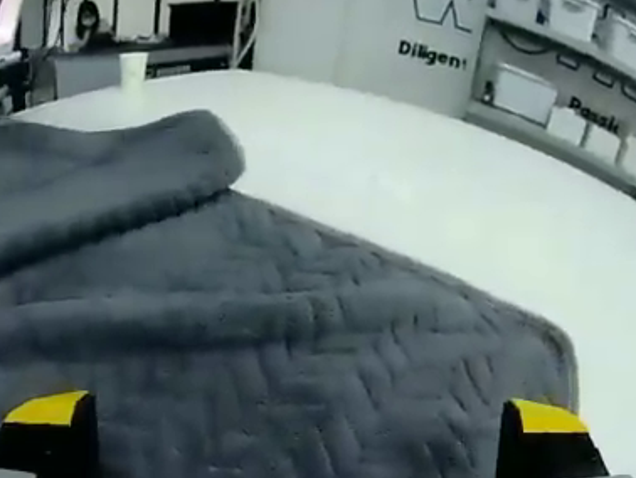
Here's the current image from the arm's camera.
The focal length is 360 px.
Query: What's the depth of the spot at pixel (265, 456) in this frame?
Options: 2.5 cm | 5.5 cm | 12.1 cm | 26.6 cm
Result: 12.1 cm
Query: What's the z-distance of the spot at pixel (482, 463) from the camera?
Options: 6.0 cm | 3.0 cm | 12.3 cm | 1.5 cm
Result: 12.3 cm
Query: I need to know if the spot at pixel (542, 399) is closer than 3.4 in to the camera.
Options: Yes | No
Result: No
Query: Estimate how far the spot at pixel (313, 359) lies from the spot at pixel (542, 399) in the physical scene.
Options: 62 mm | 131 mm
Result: 131 mm
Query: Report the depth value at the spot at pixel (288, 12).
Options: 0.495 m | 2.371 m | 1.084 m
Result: 2.371 m
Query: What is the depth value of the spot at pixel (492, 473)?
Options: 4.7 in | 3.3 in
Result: 4.7 in
